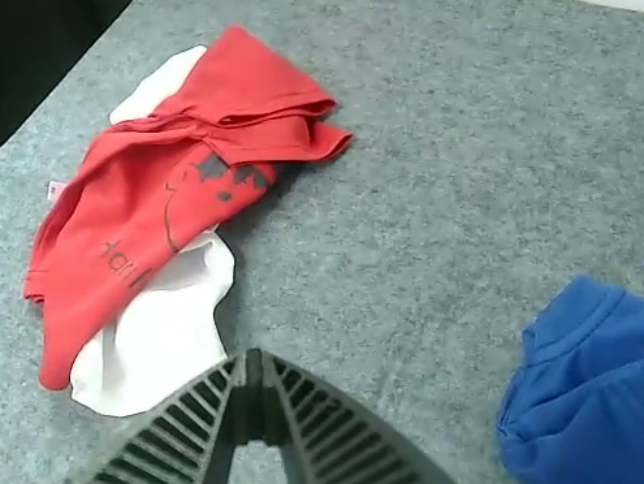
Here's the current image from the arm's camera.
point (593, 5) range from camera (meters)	0.482
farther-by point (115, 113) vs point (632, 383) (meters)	0.179
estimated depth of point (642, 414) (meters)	0.286
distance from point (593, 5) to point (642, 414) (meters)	0.338
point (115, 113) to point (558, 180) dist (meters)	0.336
